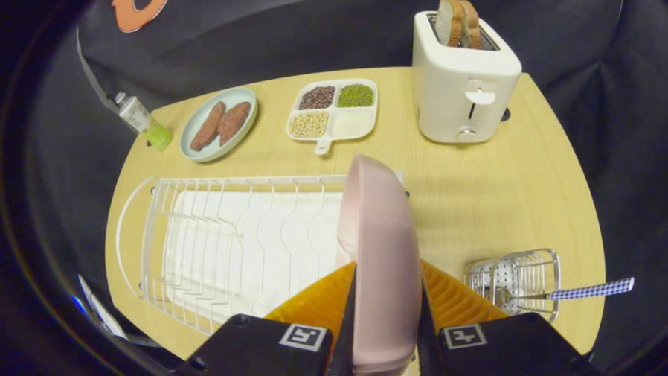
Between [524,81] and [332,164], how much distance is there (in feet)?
1.658

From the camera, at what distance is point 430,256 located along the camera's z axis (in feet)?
0.935

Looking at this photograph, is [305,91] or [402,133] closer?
[402,133]

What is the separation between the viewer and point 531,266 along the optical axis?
8.78 inches

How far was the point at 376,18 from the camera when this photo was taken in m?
0.415

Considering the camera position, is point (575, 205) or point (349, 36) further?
point (349, 36)

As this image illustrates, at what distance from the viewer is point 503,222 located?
27.3cm

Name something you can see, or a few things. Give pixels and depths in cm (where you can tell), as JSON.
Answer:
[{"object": "pink plate", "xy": [381, 255]}, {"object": "white wire dish rack", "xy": [232, 243]}, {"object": "small wire basket", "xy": [516, 277]}, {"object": "spoon", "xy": [578, 292]}, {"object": "small bottle", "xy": [144, 120]}, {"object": "round wooden table", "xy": [500, 195], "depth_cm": 29.2}]

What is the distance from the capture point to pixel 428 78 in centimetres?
26.1

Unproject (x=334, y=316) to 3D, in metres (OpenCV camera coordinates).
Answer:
(-0.003, 0.063, 0.089)

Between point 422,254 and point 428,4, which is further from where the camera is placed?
point 428,4

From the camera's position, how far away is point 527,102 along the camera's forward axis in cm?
35.0

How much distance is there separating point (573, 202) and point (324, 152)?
437mm

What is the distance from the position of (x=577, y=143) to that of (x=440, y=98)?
2.438 feet

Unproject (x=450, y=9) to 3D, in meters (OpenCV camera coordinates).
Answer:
(0.138, -0.278, 0.204)

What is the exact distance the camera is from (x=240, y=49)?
51.3 cm

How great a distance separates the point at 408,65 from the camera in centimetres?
52.9

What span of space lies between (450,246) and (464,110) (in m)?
0.214
